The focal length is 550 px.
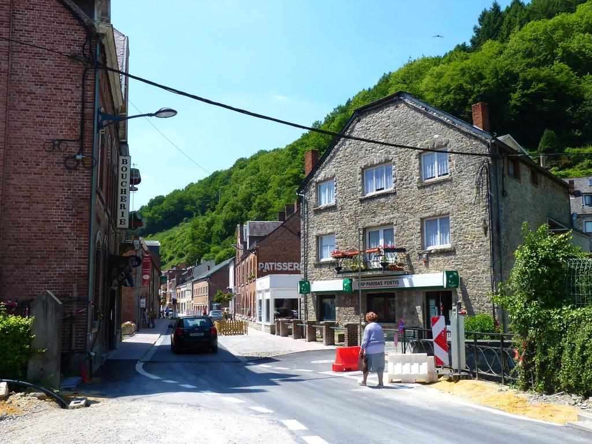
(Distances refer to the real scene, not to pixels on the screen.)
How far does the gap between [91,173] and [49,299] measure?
4337 millimetres

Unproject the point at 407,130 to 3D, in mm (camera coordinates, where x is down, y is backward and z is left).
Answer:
(-4075, -24281, -4949)

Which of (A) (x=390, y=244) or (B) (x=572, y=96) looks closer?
(A) (x=390, y=244)

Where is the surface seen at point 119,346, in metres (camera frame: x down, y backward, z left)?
(5.49, -24.08, 7.79)

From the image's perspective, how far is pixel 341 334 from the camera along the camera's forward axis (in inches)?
952

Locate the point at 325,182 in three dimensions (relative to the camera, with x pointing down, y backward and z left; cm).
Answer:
(-209, -2922, -159)

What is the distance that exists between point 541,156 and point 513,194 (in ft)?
53.6

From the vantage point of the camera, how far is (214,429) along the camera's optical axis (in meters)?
7.32

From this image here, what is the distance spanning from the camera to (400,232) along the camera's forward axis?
2422 centimetres

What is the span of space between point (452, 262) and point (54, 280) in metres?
14.6

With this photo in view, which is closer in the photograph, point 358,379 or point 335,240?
point 358,379

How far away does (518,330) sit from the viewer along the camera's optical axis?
10.6 metres

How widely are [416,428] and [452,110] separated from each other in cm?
5460

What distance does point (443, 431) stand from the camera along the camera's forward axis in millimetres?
7391

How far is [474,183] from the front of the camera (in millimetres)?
21203

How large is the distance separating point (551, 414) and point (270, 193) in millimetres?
66740

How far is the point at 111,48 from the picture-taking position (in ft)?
52.1

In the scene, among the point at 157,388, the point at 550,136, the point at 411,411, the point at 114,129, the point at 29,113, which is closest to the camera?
the point at 411,411

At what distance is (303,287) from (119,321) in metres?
9.23

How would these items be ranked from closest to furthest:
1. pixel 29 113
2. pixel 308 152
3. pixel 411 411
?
pixel 411 411, pixel 29 113, pixel 308 152

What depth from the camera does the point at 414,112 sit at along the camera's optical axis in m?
24.0

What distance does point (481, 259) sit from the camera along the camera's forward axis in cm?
2055

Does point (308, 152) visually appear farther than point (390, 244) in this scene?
Yes
